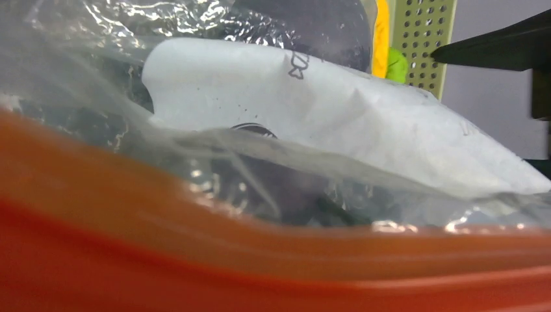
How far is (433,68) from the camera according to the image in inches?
16.02

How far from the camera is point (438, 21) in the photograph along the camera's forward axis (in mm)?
387

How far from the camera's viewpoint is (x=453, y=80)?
0.643 metres

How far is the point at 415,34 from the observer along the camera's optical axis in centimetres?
41.4

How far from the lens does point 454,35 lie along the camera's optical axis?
0.617 meters

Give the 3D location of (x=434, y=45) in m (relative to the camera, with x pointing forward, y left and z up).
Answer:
(0.397, -0.234, 0.161)

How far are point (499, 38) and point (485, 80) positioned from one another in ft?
1.765

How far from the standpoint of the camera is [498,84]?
0.586 m

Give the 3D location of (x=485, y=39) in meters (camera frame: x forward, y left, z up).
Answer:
(0.181, -0.141, 0.078)

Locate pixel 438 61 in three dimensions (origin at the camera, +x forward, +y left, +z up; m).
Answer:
(0.205, -0.125, 0.072)

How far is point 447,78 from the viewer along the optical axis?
649 mm

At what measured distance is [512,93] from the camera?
1.886ft

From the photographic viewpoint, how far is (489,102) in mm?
605
